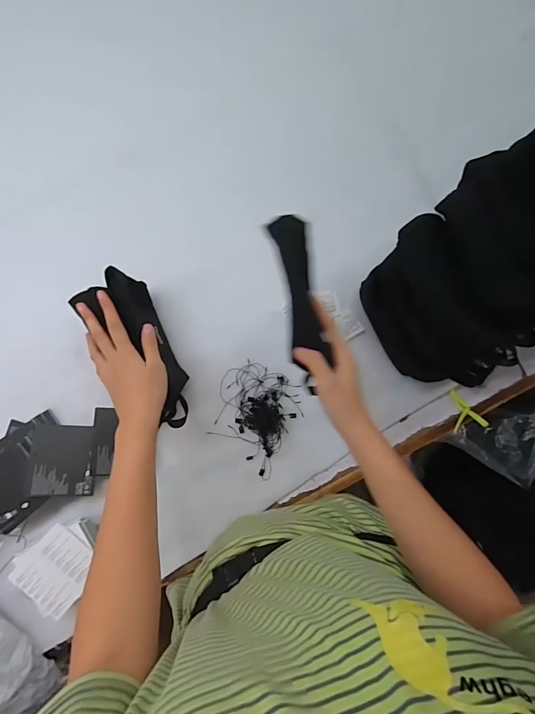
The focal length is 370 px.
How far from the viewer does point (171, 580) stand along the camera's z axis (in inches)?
21.94

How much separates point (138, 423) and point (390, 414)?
37.2 centimetres

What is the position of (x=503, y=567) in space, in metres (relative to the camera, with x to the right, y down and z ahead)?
(0.692, 0.619, 1.082)

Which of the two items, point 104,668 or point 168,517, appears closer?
point 104,668

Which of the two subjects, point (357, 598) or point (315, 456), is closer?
point (357, 598)

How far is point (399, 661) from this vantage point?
205 millimetres

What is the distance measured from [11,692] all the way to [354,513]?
0.534m

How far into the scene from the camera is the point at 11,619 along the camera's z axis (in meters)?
0.538

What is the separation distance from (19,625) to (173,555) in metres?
0.247

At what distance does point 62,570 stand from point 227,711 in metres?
0.403

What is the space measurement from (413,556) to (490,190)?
1.352 ft

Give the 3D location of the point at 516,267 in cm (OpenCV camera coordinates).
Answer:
(27.2, -9.8, 40.3)

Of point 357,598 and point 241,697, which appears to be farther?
point 357,598

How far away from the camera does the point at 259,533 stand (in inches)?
17.02

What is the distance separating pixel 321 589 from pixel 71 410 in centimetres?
44.7

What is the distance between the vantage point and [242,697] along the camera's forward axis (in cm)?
20.8

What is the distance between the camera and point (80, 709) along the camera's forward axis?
245mm

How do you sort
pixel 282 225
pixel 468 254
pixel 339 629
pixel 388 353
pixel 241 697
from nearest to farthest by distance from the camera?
pixel 241 697 < pixel 339 629 < pixel 282 225 < pixel 468 254 < pixel 388 353

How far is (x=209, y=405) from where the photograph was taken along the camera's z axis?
556mm

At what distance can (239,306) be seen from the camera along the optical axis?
0.563 m

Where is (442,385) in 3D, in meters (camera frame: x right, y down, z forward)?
(0.266, 0.044, 0.560)

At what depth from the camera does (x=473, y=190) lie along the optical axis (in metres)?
0.443

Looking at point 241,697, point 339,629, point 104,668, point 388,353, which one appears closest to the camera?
point 241,697
